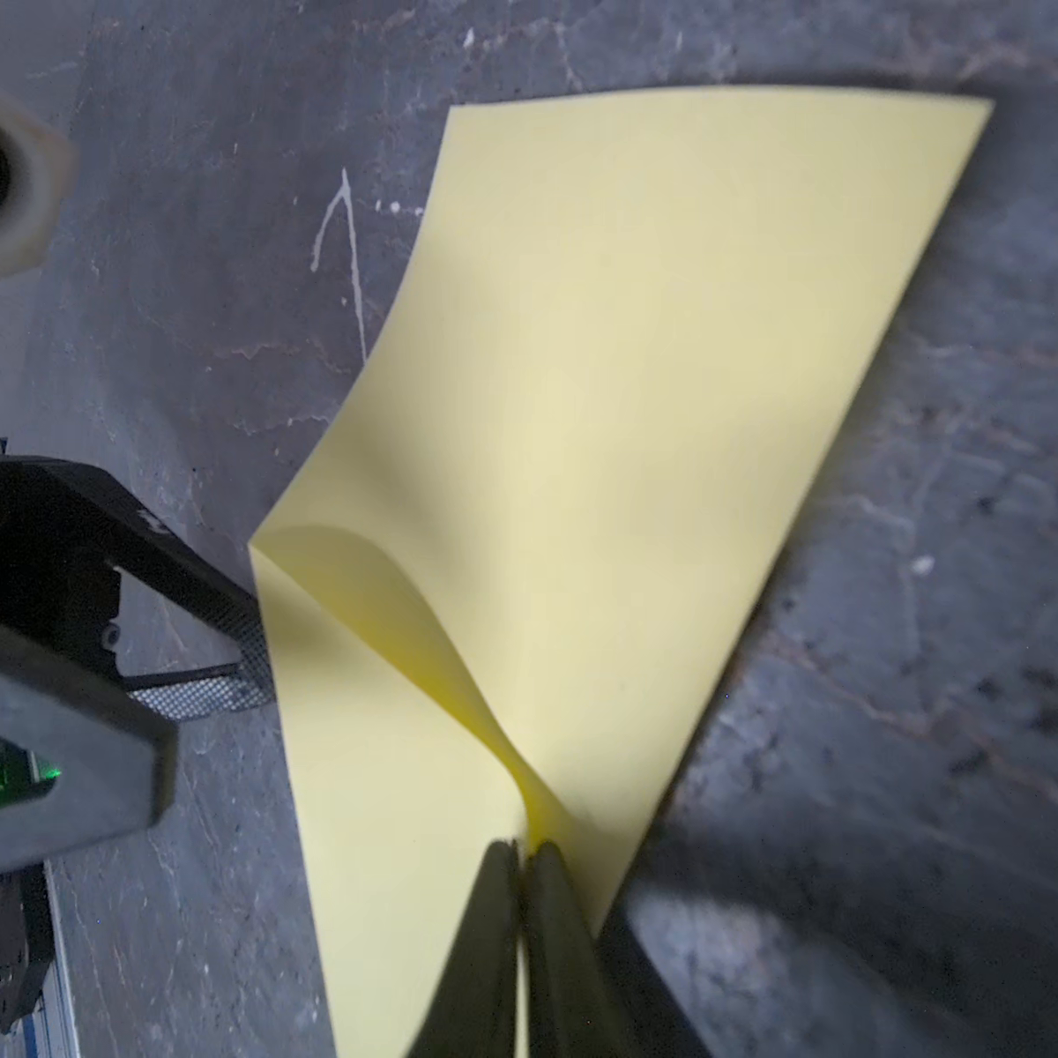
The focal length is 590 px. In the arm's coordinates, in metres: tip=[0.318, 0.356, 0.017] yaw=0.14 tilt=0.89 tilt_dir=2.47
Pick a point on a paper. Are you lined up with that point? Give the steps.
Paper: pixel (517, 541)
Where the gripper would land if lowered straight down: (541, 859)
Offset right in the image ~ 0.000 m
Offset up in the image ~ 0.049 m
Image right, in the arm's axes = (cos(yaw), sin(yaw)) = (cos(0.14), sin(0.14)) = (0.990, 0.140)
Image up, in the arm's axes = (-sin(yaw), cos(yaw)) = (-0.140, 0.990)
Move = offset right * image right + offset up * image up = 0.000 * (0.990, 0.140) + 0.049 * (-0.140, 0.990) = (-0.007, 0.049) m
Target = tip + move = (0.318, 0.356) + (-0.007, 0.049) = (0.311, 0.405) m
Length of the move = sqrt((-0.007)**2 + 0.049**2) = 0.049 m
Lined up (within 0.02 m)? 0.049 >= 0.02, so no
